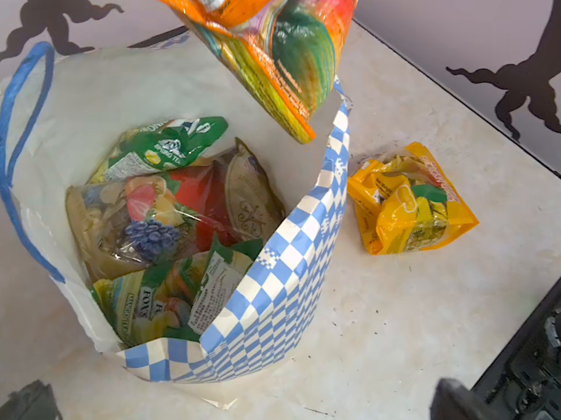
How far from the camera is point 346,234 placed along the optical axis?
1.869ft

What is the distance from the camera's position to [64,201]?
0.40m

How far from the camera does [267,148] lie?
1.439 ft

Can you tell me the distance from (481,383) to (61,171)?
529mm

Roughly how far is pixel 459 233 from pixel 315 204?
14.41 inches

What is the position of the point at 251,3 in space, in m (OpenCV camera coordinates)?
(-0.012, -0.078, 0.152)

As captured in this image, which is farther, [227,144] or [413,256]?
[413,256]

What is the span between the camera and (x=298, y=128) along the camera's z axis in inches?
7.70

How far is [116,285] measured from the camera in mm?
362

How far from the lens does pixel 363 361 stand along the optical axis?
48.5 centimetres

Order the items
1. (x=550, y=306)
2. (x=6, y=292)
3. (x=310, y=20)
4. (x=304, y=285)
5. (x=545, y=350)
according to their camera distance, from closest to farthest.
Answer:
(x=310, y=20) < (x=304, y=285) < (x=6, y=292) < (x=545, y=350) < (x=550, y=306)

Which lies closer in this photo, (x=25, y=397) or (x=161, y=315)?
(x=25, y=397)

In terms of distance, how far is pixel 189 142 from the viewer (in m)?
0.43

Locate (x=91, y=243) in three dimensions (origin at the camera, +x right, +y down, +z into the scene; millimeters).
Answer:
(-194, 31, 380)

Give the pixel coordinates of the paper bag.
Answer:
[277,316]

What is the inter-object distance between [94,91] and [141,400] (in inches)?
11.98

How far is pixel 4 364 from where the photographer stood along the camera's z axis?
40.0 centimetres

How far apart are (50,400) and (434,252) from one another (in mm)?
560

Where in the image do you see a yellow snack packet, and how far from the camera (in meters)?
(407, 201), 0.501 meters
